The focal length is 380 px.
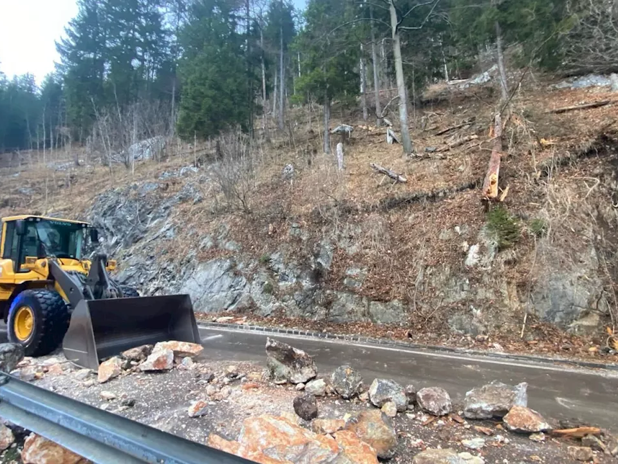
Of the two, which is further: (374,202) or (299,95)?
(299,95)

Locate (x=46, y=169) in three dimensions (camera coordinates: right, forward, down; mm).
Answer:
(-21713, 31974, -5205)

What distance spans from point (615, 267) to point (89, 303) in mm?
9540

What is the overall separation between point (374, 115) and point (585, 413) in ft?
63.1

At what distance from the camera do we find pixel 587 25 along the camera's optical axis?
11440mm

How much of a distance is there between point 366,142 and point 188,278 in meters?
10.2

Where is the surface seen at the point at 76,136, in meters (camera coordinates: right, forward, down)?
(-23.33, 38.67, -9.60)

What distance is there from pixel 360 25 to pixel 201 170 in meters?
10.3

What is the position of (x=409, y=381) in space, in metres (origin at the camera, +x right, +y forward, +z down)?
(1.40, 5.24, 2.07)

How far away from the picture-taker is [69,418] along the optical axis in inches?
97.5

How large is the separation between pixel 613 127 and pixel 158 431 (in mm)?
12234

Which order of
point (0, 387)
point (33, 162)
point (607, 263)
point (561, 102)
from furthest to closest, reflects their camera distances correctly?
point (33, 162)
point (561, 102)
point (607, 263)
point (0, 387)

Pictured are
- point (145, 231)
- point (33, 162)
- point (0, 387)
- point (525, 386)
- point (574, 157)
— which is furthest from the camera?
point (33, 162)

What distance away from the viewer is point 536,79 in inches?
621

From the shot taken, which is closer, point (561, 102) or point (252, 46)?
point (561, 102)

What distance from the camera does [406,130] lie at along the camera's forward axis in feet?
46.9

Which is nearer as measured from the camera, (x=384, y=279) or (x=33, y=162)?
(x=384, y=279)

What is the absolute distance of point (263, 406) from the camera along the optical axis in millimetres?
4118

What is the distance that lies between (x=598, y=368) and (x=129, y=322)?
299 inches

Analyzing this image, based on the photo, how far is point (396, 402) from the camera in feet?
13.3

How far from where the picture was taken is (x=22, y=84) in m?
48.6

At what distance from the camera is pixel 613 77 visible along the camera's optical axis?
14451mm

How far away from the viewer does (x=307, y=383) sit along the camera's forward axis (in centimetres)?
478
